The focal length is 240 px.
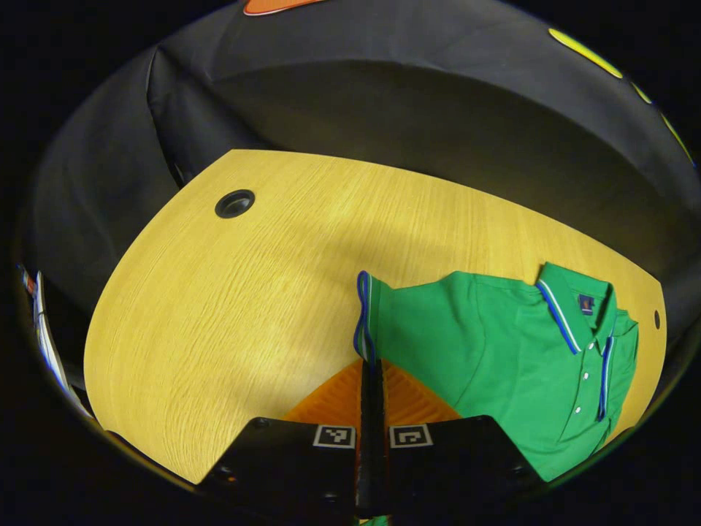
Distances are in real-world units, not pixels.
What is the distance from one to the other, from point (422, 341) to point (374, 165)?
263 mm

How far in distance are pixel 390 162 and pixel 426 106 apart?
11.0 centimetres

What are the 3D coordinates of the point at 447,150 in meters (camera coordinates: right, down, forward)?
(0.114, -0.158, 0.235)

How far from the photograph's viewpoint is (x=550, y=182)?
0.196 m

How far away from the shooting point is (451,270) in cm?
20.3

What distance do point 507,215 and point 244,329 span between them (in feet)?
1.074

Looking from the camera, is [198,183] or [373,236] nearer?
[373,236]

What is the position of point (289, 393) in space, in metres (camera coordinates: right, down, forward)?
(-0.047, 0.105, 0.139)

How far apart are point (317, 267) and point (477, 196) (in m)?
0.234

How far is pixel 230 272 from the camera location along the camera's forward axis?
0.646 ft

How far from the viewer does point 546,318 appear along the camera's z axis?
165mm

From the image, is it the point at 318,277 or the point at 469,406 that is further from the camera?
the point at 318,277

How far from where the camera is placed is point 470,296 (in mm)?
179

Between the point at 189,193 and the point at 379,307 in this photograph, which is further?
the point at 189,193

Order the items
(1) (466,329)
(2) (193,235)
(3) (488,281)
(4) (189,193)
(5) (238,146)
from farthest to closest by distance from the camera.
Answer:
1. (5) (238,146)
2. (4) (189,193)
3. (2) (193,235)
4. (3) (488,281)
5. (1) (466,329)

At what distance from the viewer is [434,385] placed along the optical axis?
0.139 m

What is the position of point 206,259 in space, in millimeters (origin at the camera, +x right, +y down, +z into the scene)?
(-147, -4, 204)

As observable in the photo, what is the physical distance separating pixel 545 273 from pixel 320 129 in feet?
1.142

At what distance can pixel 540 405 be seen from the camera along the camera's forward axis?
0.110 metres

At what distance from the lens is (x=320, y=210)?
0.800ft

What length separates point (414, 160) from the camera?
10.67 inches

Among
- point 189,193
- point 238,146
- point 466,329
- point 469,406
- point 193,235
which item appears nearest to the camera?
point 469,406

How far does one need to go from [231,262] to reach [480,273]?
0.241m
